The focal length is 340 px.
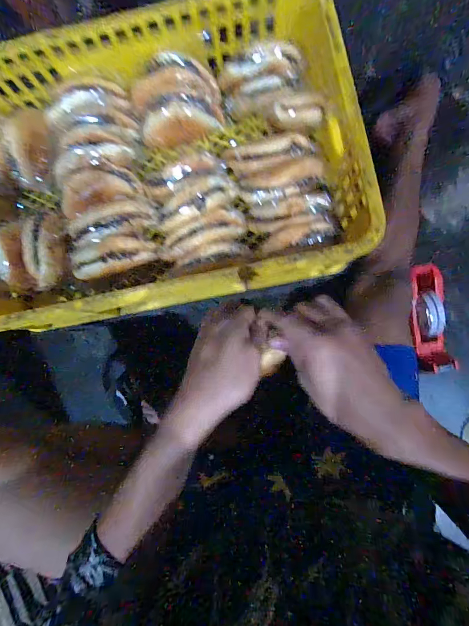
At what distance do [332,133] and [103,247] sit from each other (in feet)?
1.317

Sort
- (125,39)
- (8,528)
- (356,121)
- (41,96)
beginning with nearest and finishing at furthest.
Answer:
(356,121), (125,39), (41,96), (8,528)

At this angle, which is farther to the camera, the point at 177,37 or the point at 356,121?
the point at 177,37

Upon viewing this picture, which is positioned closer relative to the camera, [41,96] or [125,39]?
[125,39]

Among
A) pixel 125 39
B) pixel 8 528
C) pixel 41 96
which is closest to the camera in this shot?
pixel 125 39

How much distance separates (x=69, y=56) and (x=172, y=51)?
0.160 m

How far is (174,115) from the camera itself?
578mm

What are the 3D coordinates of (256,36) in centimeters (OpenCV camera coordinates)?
(3.6, -45.4, 55.0)

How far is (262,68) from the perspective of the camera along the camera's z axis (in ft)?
1.746

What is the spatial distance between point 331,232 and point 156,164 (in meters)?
0.356

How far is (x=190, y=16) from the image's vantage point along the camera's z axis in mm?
508

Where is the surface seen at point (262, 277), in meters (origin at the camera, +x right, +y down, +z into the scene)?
(0.047, -0.060, 0.573)

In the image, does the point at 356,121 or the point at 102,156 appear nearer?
the point at 356,121

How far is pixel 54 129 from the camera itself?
0.576 m

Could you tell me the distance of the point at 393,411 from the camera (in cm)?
27.2

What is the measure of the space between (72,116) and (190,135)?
19.6 cm

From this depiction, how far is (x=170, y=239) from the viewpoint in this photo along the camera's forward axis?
1.734ft

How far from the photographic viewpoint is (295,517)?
298 millimetres

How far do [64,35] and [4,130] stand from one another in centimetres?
17.9

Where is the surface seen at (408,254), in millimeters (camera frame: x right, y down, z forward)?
(311, -104, 597)

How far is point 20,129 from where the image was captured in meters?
0.575

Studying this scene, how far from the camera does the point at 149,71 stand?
1.827 feet

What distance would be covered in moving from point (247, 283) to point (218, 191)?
0.515 ft
